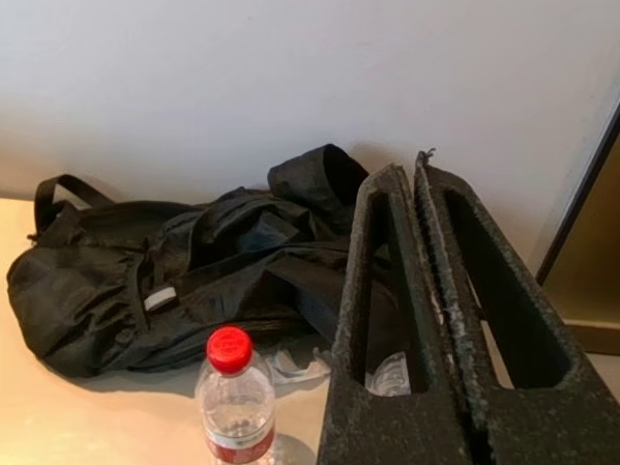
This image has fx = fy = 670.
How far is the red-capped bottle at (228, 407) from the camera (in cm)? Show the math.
Physical size ~ 5.7 cm
Opposite edges: (202, 413), (275, 397)
Size in the image = sqrt((275 - 202)**2 + (413 - 397)**2) = 75 px
Depth = focal length * physical size / size in the image = 670 * 5.7 / 75 = 50.9 cm
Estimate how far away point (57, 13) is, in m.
0.628
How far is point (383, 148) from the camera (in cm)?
72.2
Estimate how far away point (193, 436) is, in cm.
63.7
